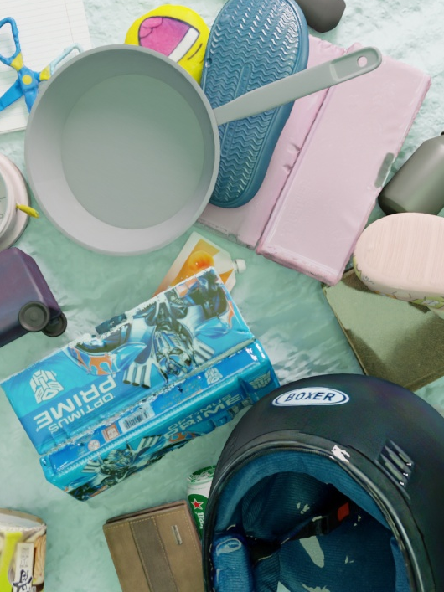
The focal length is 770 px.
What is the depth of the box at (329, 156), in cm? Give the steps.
Opposite edges: (384, 56), (284, 265)
True span ≈ 23.3 cm
Span in pixels = √((384 − 284)² + (265 − 56)²) = 232 px
Depth = focal length × true span ÷ span in pixels = 770 × 23.3 ÷ 232 = 77.3 cm
